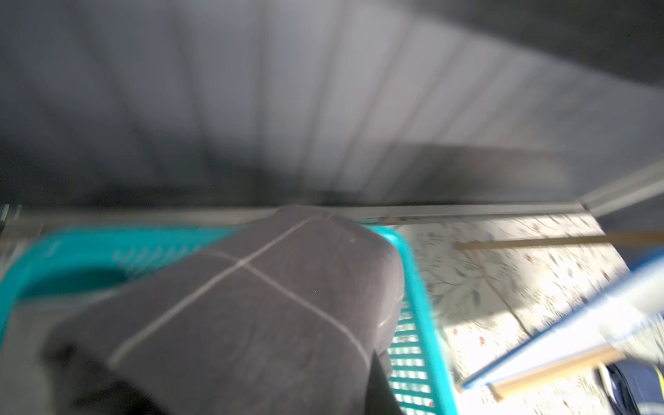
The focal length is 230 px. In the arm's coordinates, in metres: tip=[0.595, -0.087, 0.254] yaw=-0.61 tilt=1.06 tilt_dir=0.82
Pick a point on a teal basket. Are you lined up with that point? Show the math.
Teal basket: pixel (412, 270)
Spot straight below the gripper: (285, 357)
Gap right in the picture: about 0.126 m
Gap up in the picture: about 0.076 m
Picture right, in the arm's axes = (cos(yaw), sin(yaw)) = (cos(-0.61), sin(-0.61)) = (0.820, -0.573)
Picture up, in the arm's axes = (-sin(yaw), cos(yaw)) = (0.573, 0.820)
Move = gap right * picture right + gap up * picture up = 0.126 * (0.820, -0.573) + 0.076 * (0.573, 0.820) = (0.147, -0.010) m
New position = tip + move = (0.595, -0.087) + (0.147, -0.010) = (0.742, -0.097) m
Distance to move = sqrt(0.147^2 + (-0.010)^2) = 0.147 m
Lined up (within 0.02 m)? 0.147 >= 0.02, so no
